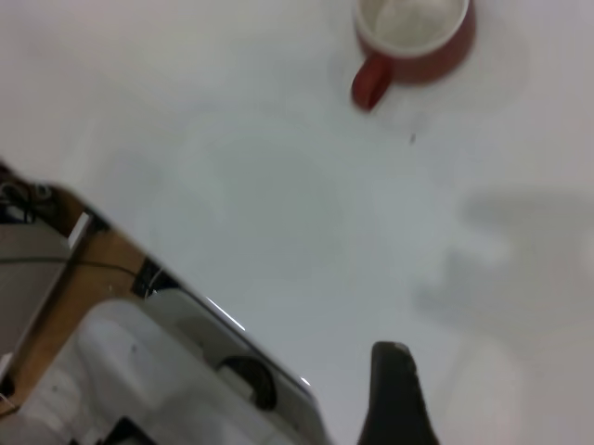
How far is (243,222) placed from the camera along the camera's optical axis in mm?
511

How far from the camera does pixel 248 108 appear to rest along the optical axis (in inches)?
19.94

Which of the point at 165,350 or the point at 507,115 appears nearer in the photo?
the point at 507,115

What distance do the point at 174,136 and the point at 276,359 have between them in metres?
0.23

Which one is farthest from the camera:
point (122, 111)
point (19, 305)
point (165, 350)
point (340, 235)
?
point (19, 305)

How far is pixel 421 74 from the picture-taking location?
431 mm

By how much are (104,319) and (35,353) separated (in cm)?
100.8

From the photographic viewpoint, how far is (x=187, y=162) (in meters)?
0.53

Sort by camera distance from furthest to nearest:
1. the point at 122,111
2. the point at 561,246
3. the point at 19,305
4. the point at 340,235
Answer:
1. the point at 19,305
2. the point at 122,111
3. the point at 340,235
4. the point at 561,246

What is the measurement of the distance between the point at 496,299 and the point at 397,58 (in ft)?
0.68

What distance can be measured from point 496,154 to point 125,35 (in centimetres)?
35.3

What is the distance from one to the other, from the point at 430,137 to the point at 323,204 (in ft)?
0.34

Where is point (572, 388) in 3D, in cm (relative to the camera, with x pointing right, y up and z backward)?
(21.8, -12.6, -44.3)

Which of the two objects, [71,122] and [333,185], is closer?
[333,185]

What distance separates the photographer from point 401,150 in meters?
0.47

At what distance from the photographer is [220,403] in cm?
56.8

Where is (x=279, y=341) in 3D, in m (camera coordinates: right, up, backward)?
(-0.011, -0.102, -0.504)

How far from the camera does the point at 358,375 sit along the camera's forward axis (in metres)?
0.49

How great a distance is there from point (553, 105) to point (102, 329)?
0.49m

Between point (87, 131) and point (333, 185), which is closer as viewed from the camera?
point (333, 185)

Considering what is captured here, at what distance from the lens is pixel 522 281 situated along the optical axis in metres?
0.45

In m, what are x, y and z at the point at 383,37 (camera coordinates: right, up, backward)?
(0.067, 0.140, -0.417)

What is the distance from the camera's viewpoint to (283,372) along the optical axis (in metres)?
0.51
